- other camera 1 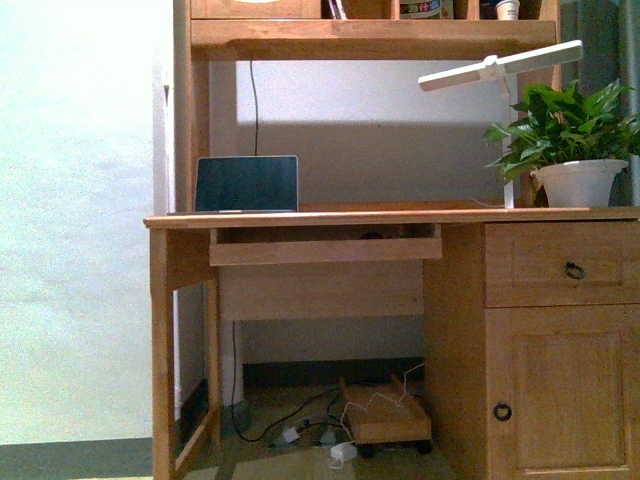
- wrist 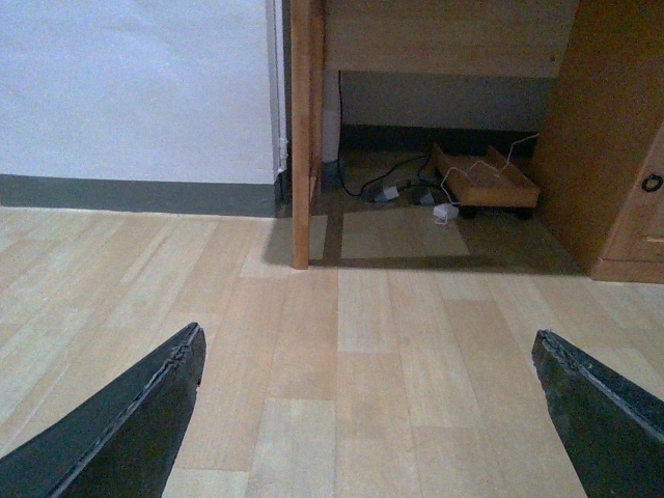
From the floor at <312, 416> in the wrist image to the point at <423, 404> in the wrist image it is 18.9 cm.
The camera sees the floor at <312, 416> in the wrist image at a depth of 67.9 cm.
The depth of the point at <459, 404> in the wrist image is 70.5 cm.
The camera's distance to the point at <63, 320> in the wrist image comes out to 86.7 cm.
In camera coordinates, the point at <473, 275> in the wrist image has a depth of 104.6 cm.
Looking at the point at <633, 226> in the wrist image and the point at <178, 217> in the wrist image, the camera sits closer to the point at <633, 226> in the wrist image.
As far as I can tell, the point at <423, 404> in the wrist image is 70.5 cm from the camera.
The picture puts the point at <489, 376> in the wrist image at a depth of 76.4 cm.
